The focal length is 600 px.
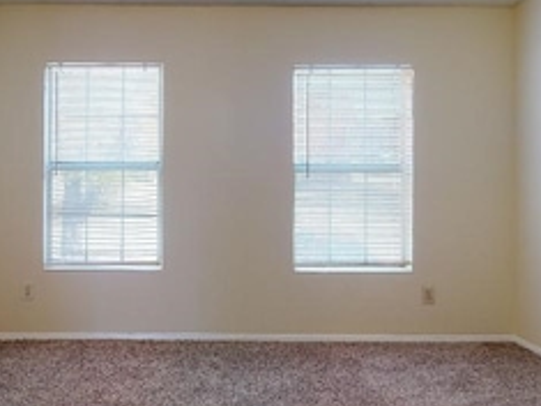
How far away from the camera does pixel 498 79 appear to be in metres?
4.58

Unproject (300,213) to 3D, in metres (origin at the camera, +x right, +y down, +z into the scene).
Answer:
(0.17, 0.07, 4.43)

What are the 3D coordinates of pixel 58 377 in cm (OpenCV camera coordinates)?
(-121, 99, 328)

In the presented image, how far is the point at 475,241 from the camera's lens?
458cm

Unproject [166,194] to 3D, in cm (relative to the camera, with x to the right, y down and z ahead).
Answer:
(-76, -6, 421)

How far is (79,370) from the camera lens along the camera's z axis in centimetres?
342

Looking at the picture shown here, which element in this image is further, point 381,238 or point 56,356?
point 381,238

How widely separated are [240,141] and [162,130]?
1.83ft

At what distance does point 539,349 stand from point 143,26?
133 inches

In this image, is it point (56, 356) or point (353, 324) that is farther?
point (353, 324)

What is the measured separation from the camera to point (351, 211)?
4.52 m

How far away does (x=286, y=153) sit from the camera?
4.34m

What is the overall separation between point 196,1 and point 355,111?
1371mm

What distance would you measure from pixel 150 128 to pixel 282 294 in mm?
1495

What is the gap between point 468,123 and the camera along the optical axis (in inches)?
179

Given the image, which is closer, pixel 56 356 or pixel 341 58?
pixel 56 356

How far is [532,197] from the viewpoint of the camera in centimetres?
437

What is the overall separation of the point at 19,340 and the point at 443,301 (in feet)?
9.74

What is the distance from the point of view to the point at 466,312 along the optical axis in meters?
4.57

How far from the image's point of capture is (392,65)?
4481 millimetres

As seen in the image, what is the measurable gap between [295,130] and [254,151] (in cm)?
34
